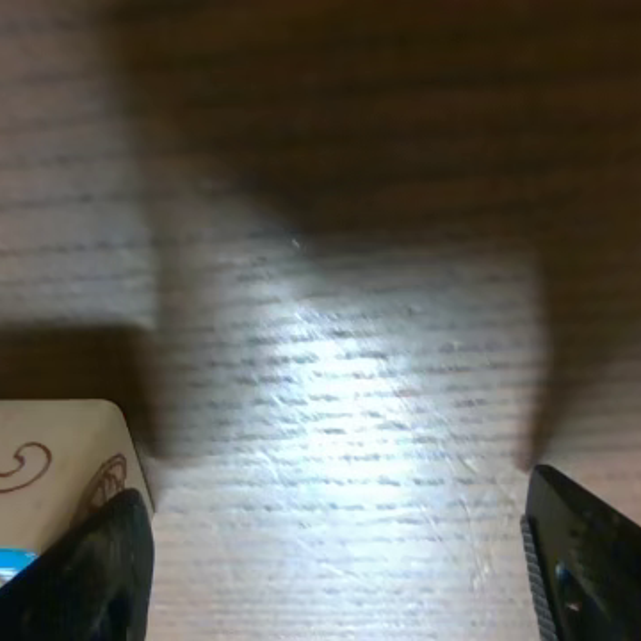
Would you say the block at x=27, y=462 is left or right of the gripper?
left
